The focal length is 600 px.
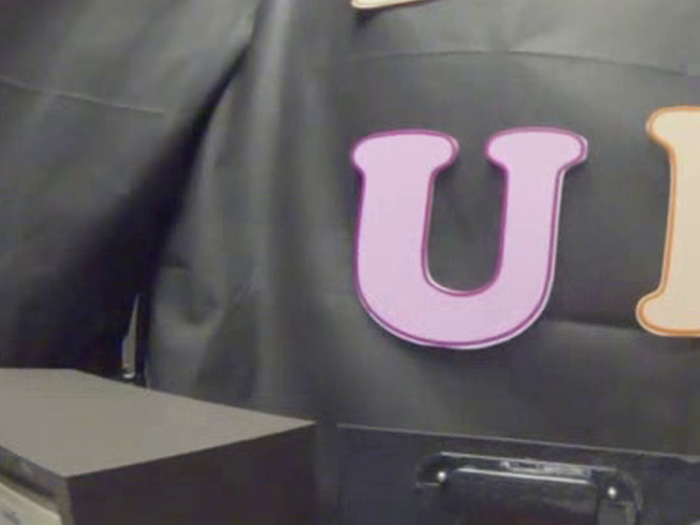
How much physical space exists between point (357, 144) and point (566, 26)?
332mm

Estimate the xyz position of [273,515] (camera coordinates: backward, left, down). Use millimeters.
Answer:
(-461, 85, 225)

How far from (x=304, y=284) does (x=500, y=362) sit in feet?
0.94

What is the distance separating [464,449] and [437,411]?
0.22 metres

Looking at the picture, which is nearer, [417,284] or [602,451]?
[602,451]

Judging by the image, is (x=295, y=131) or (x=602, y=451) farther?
(x=295, y=131)

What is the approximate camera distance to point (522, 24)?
0.76 metres

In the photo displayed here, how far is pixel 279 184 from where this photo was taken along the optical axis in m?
0.84

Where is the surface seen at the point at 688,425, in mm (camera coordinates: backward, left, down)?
(-559, -364, 213)

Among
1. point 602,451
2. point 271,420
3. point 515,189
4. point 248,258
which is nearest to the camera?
point 602,451

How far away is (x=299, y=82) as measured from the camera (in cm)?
86.6

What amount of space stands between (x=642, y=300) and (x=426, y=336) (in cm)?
25.9

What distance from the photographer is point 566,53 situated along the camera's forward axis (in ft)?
2.33

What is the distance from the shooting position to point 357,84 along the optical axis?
2.735 ft

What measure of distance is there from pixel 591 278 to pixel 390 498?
353 mm

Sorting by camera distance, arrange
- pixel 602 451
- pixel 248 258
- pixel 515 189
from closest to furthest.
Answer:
pixel 602 451 < pixel 515 189 < pixel 248 258

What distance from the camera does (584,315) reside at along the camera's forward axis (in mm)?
626

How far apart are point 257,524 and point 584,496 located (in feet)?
0.89

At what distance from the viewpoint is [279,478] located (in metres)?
0.47

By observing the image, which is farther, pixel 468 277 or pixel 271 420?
pixel 468 277

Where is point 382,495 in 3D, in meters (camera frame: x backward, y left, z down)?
(-0.498, -0.013, 0.229)

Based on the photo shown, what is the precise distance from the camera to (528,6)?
0.76 metres

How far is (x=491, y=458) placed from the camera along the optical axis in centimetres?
46.2
